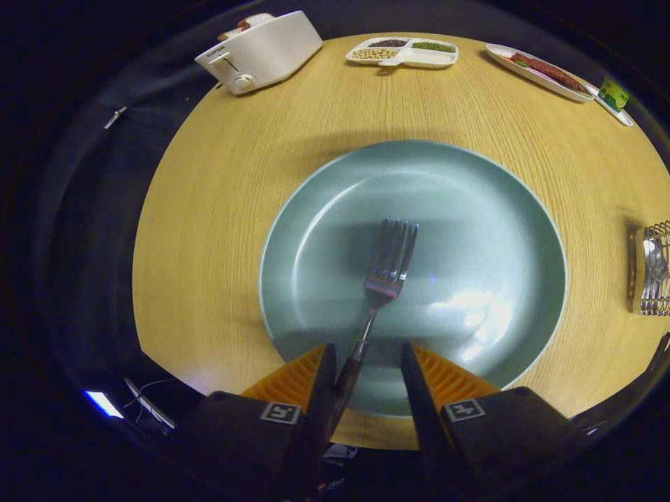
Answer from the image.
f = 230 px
* **distance from camera to the light wooden table at (210, 209):** 222 mm
* **the round pale green plate at (308, 230) depth value:** 163 mm
* **sensor-to-point (292, 105) distance:** 223 mm
* **depth to point (333, 224):** 162 mm
* **depth excess of point (501, 146) over point (493, 369):** 31 mm
